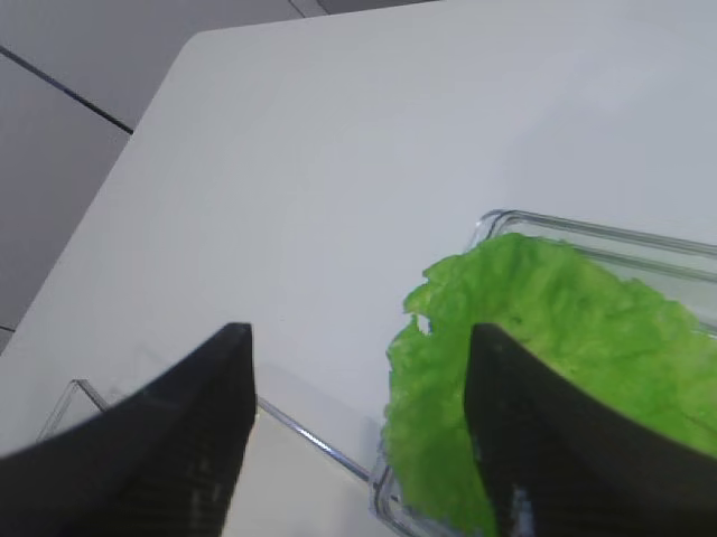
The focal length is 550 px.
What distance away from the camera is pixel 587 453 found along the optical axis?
0.222 ft

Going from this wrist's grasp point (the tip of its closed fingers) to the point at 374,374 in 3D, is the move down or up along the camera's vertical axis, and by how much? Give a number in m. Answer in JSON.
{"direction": "down", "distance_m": 0.047}

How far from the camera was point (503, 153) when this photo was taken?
33.2cm

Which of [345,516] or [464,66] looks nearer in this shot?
[345,516]

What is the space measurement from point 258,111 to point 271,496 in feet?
1.153

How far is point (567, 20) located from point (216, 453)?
1.132 ft

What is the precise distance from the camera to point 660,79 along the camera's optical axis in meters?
0.291

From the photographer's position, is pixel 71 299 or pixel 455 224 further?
pixel 71 299

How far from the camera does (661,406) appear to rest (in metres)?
0.199

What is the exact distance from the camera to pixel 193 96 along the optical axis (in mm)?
635

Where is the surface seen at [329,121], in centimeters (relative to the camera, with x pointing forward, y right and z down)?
(45.5, -2.6, -10.8)

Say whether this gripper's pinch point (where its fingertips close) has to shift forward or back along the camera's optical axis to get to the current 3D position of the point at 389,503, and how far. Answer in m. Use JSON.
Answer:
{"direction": "forward", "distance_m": 0.086}

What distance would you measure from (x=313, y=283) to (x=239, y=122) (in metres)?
0.237

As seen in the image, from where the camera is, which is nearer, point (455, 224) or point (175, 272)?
point (455, 224)

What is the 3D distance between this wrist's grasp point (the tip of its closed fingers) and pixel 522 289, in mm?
113

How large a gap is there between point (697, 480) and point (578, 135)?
276mm

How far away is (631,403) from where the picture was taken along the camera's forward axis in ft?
0.670

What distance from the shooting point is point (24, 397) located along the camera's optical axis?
57.3 cm

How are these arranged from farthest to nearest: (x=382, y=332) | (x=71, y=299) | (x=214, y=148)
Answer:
(x=71, y=299)
(x=214, y=148)
(x=382, y=332)

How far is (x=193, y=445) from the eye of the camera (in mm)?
83

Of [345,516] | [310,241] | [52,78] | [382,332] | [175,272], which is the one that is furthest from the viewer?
[52,78]

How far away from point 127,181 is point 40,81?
0.382m

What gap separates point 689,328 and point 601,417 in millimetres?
152

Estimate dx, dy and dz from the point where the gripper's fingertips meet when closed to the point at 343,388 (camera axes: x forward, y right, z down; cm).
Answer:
(20.8, -1.1, 5.8)

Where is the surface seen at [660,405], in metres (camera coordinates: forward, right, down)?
(0.199, 0.108, 0.056)

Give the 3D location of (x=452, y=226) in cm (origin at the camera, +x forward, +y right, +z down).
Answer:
(33.3, 5.5, -1.5)

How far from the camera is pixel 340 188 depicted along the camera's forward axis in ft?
1.349
